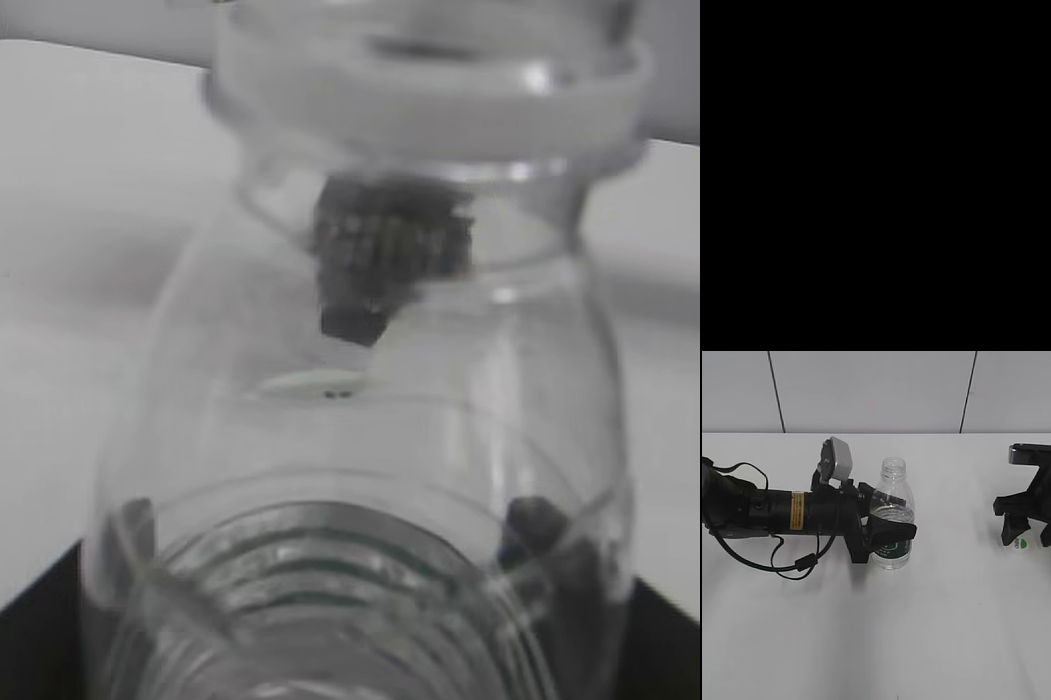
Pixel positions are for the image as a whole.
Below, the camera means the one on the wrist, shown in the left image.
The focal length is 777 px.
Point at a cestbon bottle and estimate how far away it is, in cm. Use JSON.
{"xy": [361, 450], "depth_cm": 25.6}
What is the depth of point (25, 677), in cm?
7.4
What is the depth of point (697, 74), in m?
0.59
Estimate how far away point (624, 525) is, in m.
0.24
